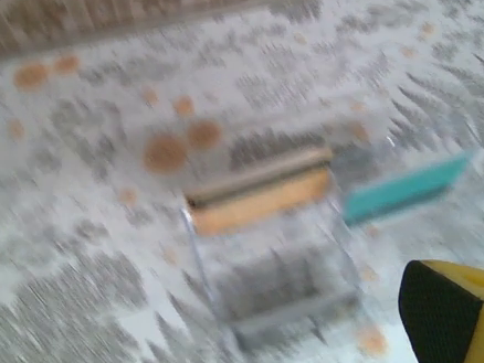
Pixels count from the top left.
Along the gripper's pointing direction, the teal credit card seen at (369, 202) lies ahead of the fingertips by 0.164 m.
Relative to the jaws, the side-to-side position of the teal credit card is 0.123 m to the right.
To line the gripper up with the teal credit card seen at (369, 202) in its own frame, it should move 0.123 m to the right and 0.098 m down.
